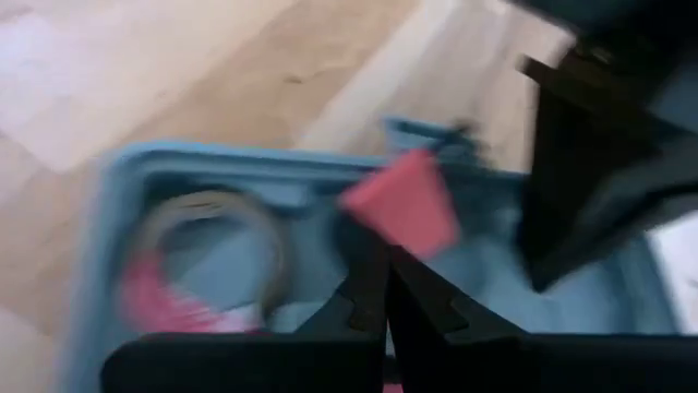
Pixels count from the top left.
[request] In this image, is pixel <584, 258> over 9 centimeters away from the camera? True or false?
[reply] True
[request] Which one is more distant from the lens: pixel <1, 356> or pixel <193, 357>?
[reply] Pixel <1, 356>
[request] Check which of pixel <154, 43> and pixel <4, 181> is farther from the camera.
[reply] Pixel <154, 43>
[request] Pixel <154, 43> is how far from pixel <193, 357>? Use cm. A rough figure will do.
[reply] Around 14 centimeters
